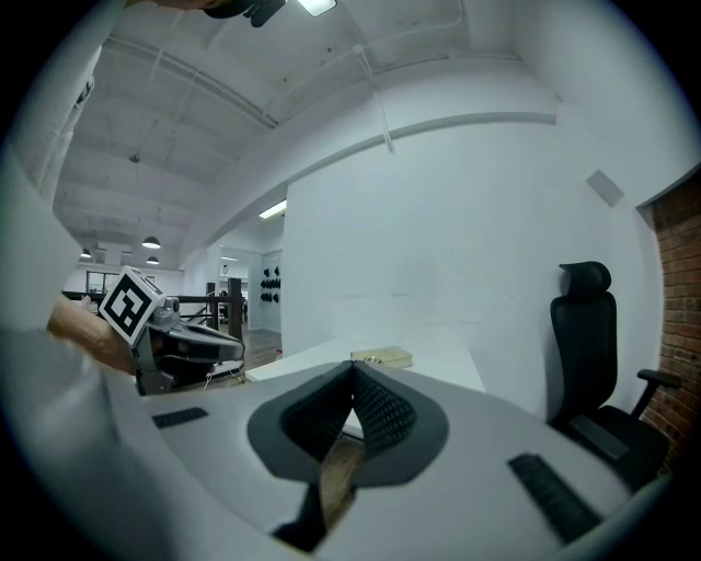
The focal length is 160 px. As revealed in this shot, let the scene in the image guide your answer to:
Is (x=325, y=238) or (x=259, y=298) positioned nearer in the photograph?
(x=325, y=238)

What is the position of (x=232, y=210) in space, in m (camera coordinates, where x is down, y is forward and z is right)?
(-1.022, 1.998, -1.769)

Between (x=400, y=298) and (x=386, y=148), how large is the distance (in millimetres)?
1039

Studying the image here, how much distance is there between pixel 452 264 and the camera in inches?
29.89

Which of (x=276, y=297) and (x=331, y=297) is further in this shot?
(x=276, y=297)

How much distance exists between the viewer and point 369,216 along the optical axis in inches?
39.38

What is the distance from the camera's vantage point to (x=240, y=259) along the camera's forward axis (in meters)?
4.125

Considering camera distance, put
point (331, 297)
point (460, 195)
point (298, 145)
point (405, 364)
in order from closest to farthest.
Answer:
point (405, 364) < point (460, 195) < point (331, 297) < point (298, 145)

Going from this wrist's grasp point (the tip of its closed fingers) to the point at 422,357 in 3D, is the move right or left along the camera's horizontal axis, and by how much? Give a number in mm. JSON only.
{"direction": "right", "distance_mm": 323}

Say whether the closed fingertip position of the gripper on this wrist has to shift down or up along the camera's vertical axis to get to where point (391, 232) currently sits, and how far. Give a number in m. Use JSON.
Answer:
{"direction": "up", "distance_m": 0.331}

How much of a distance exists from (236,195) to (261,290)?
3132 mm

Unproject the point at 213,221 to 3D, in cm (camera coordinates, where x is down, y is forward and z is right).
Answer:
(-111.8, 248.3, -266.9)

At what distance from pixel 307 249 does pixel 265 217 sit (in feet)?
10.682

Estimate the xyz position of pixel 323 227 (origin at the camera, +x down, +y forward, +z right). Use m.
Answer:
(-0.394, 1.175, -0.222)

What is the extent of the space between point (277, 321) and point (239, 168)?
141.99 inches

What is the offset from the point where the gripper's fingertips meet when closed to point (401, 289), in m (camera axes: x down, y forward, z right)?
(-0.004, 0.772, 0.266)

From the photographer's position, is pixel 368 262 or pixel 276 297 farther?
pixel 276 297

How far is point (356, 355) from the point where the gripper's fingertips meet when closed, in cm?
60.1

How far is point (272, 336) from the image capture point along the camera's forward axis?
3.801 meters

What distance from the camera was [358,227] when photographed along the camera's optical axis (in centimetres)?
103.2

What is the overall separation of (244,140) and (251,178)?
1.217 m

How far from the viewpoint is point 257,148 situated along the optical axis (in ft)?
6.206

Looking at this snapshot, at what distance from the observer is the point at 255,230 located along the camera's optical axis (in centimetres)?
423.8

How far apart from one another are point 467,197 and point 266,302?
4.939 m

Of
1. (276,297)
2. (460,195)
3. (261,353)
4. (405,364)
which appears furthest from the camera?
(276,297)

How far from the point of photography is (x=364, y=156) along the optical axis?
1054 millimetres

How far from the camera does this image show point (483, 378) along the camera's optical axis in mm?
632
